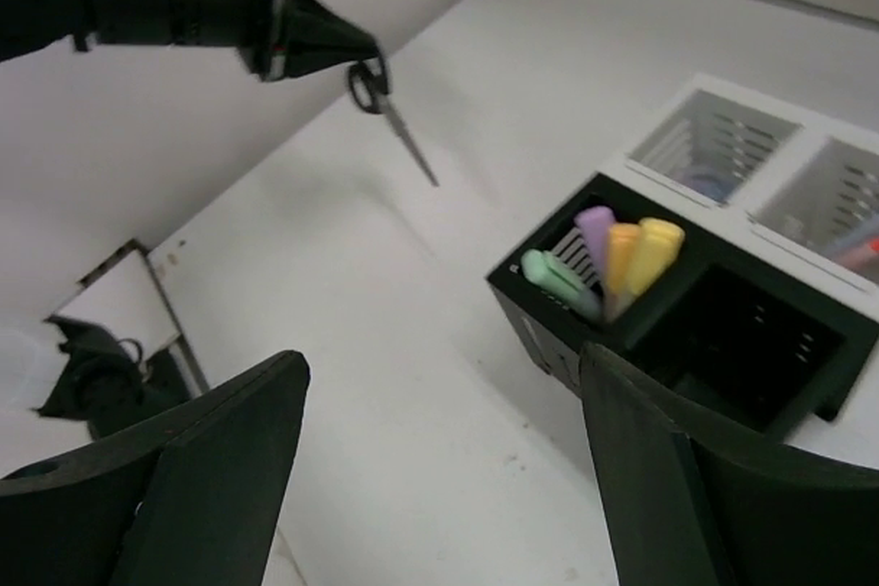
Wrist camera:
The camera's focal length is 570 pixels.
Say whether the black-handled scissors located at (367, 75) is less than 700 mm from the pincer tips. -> yep
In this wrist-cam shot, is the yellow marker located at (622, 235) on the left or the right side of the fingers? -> right
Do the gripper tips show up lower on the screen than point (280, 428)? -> nope
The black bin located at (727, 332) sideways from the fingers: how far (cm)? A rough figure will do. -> 18 cm right
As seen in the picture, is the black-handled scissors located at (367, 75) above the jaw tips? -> yep
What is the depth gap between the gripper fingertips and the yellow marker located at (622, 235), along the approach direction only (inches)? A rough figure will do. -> 7 in
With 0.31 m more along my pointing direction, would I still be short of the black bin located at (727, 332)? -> nope
